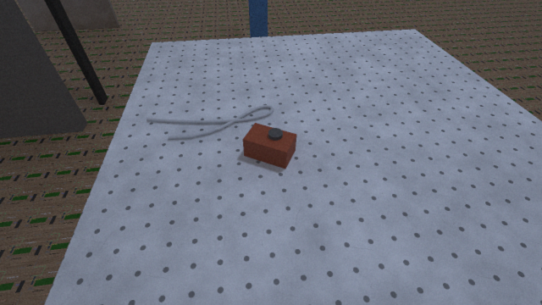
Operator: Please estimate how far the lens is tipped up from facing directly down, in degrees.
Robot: 45
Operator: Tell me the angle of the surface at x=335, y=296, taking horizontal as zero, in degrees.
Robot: 0
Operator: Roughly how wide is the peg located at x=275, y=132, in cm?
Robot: 2
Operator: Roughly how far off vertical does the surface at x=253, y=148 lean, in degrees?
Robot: 0
